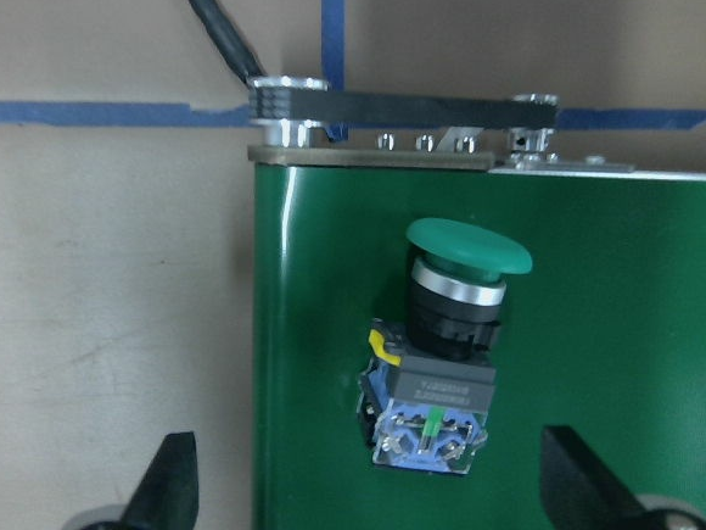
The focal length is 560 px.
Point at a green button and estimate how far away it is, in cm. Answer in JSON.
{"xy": [469, 252], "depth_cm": 18.0}
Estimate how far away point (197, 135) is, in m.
0.25
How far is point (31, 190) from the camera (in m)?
0.24
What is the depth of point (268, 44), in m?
0.24
